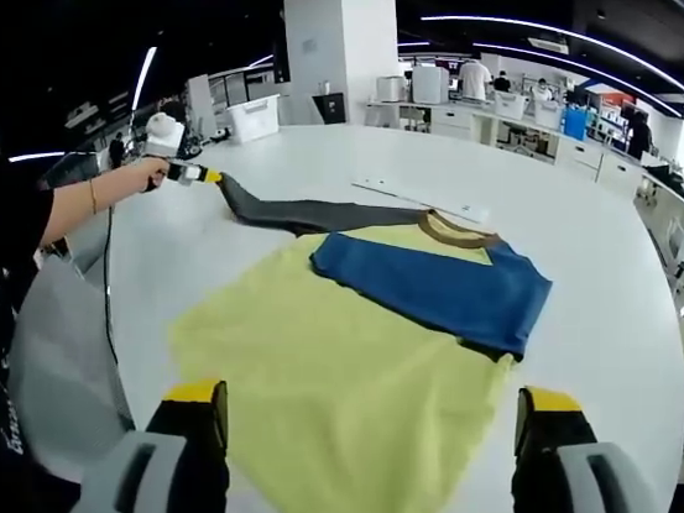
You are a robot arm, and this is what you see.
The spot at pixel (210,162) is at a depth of 103.3 centimeters.
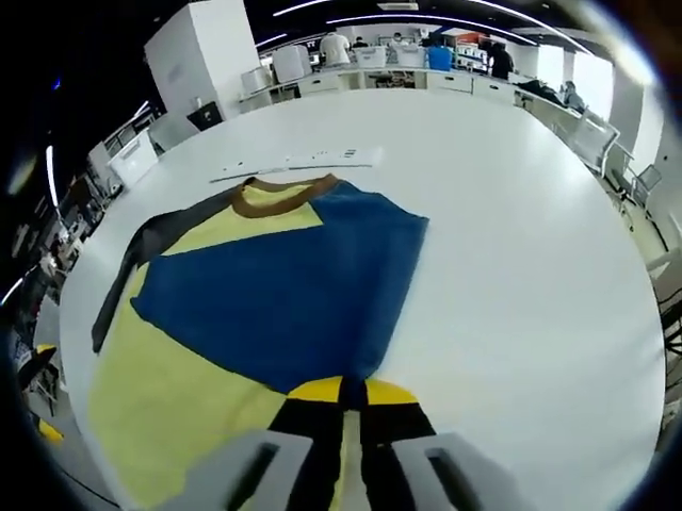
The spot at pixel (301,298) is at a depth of 14.3 centimeters.
